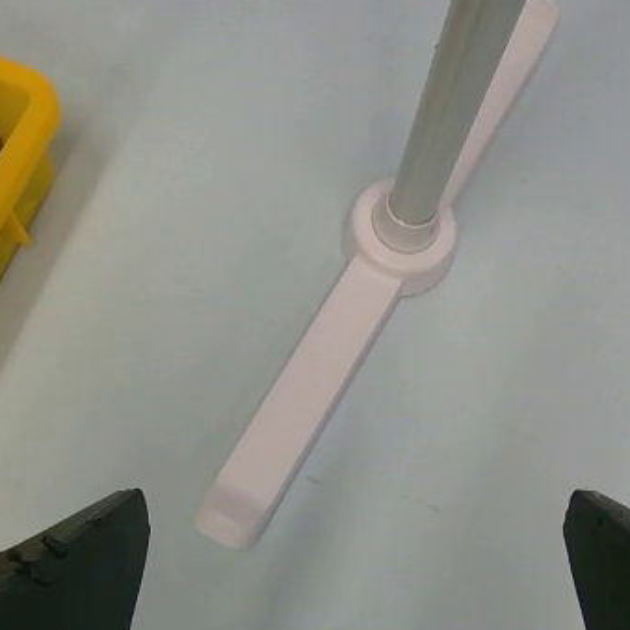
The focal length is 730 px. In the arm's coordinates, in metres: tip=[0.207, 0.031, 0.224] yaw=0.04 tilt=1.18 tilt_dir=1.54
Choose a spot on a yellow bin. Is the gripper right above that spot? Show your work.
Yellow bin: pixel (0, 91)
Going straight down, the gripper lands at: (295, 581)
Gap right in the picture ≈ -0.144 m
Gap up in the picture ≈ 0.215 m
Picture right, in the arm's axes = (cos(yaw), sin(yaw)) = (cos(0.04), sin(0.04)) = (0.999, 0.040)
Picture up, in the arm's axes = (-sin(yaw), cos(yaw)) = (-0.040, 0.999)
Move = gap right × picture right + gap up × picture up = -0.144 × (0.999, 0.040) + 0.215 × (-0.040, 0.999) = (-0.152, 0.209) m
Goal = tip + move = (0.207, 0.031) + (-0.152, 0.209) = (0.055, 0.240) m
Distance to move = √((-0.152)² + 0.209²) = 0.258 m
Lined up (within 0.02 m)? 0.258 ≥ 0.02, so no
